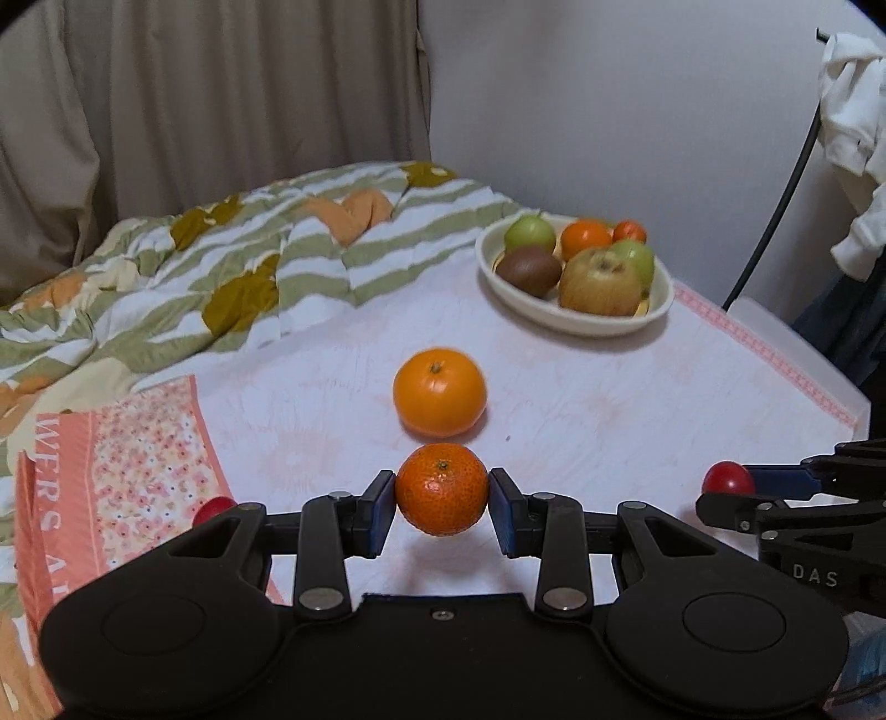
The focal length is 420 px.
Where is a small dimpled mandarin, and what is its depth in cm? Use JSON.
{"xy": [442, 489], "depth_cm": 13.6}
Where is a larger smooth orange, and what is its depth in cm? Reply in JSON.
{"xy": [439, 391], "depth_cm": 24.2}
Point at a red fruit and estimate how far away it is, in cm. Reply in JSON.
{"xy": [727, 478], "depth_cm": 17.2}
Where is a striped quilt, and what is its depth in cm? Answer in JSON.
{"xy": [222, 266], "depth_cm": 74.1}
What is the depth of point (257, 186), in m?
1.178
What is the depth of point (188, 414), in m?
0.273
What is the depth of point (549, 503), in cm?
10.6
